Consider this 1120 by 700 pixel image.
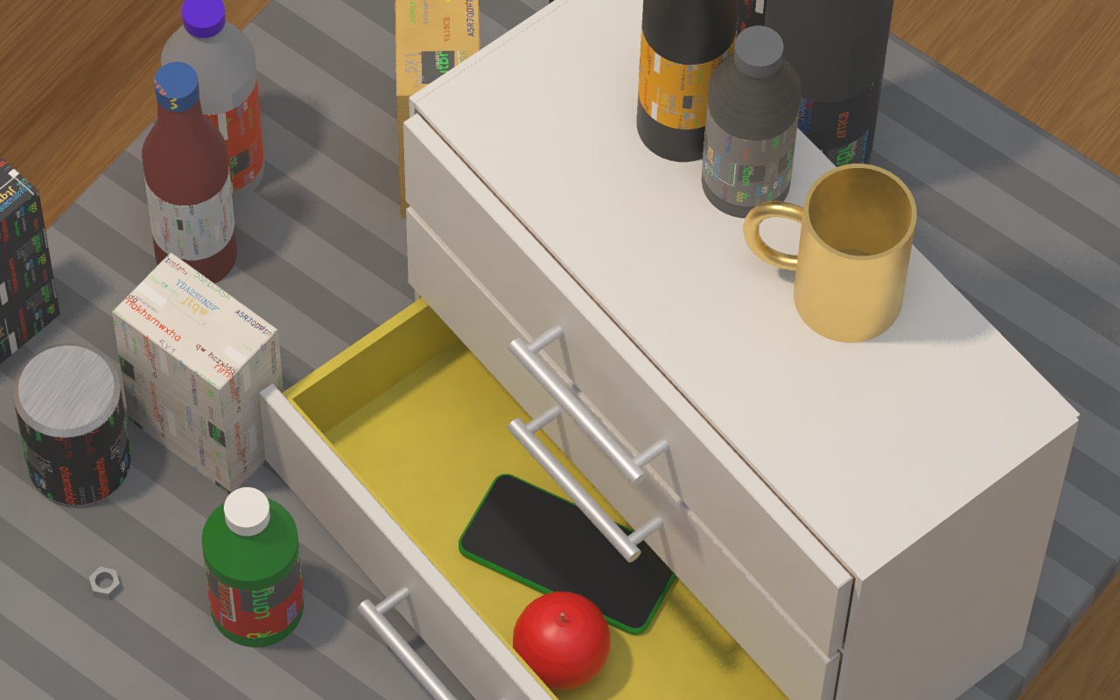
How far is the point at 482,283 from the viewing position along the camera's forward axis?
2866 mm

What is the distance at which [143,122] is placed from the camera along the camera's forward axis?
3970 millimetres

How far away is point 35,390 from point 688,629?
1.578 ft

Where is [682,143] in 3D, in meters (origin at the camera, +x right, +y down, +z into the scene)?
(0.079, -0.133, 2.772)

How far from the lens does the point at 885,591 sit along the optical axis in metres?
2.689

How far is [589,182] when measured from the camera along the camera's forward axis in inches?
109.54

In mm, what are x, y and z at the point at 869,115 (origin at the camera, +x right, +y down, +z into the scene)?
(221, -168, 3073)

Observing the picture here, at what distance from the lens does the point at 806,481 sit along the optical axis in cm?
267.7

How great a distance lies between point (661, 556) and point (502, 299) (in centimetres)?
20.5

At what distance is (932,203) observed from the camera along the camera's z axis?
3168 mm

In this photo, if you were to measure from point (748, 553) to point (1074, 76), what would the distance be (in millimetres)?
1370

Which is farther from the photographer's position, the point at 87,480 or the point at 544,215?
the point at 87,480

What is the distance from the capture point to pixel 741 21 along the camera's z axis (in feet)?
10.469

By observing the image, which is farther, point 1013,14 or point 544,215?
point 1013,14

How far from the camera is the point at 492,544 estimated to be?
300.5cm

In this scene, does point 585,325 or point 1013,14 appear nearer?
point 585,325

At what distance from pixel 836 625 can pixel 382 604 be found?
37.5 centimetres

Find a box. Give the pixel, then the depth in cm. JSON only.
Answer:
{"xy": [197, 370], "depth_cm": 291.1}
